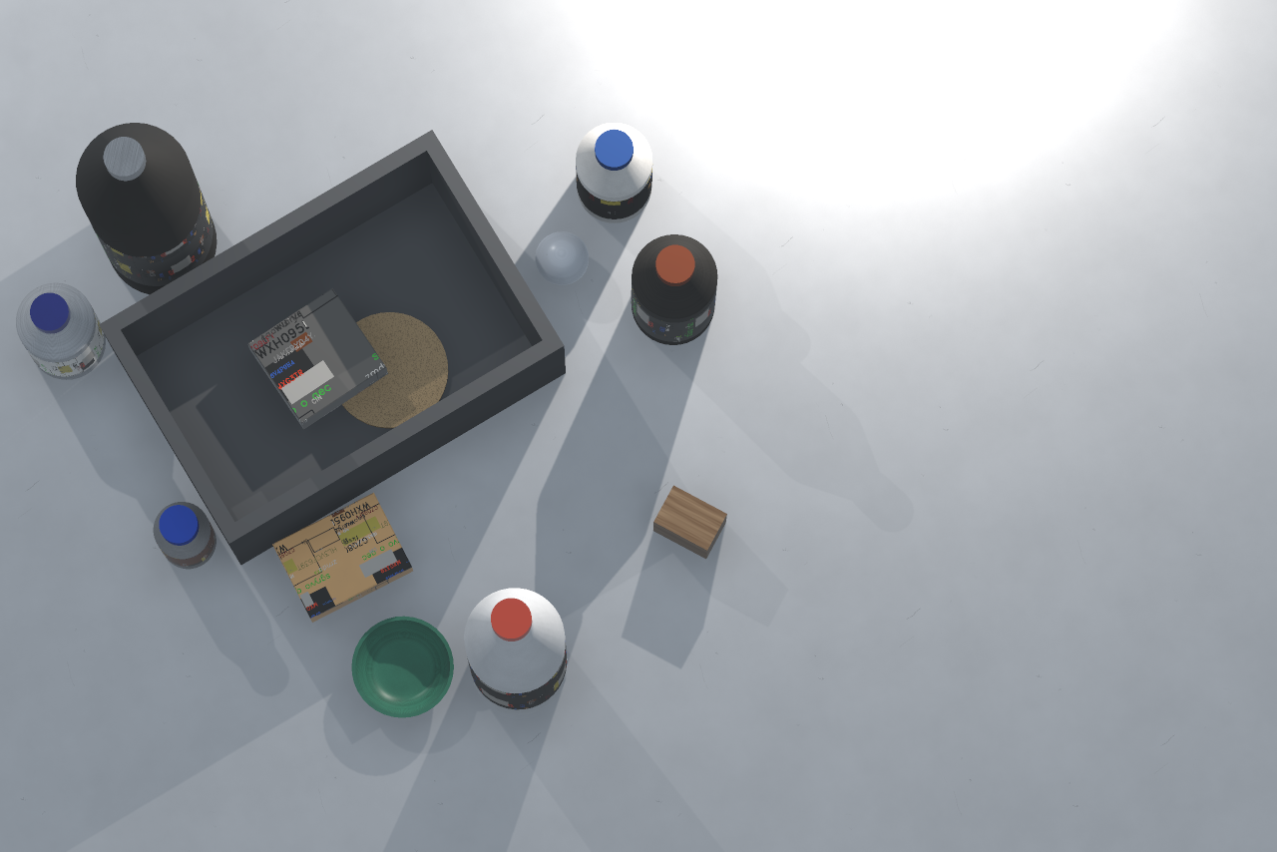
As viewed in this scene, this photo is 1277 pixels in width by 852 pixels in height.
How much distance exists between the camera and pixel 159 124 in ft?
13.068

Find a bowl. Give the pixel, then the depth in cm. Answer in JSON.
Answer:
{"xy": [402, 666], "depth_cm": 390.6}

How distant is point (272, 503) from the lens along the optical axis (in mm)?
3811

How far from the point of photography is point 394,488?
3934 millimetres

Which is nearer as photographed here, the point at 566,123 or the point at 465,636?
the point at 465,636

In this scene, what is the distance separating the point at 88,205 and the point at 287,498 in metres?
0.278

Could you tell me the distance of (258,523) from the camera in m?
3.808

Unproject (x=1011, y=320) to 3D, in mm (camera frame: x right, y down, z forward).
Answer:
(298, -84, 3959)

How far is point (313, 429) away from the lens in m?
3.939

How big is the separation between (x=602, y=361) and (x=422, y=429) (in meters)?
0.198

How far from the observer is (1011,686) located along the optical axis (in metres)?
3.910

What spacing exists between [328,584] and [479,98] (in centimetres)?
41.6

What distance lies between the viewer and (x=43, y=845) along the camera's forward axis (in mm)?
3886

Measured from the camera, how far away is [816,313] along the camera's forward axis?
395.9 cm

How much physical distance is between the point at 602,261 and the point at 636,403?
0.118 meters

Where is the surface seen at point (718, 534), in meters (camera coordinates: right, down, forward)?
(0.063, 0.086, 3.915)

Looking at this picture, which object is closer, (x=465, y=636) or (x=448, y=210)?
(x=465, y=636)
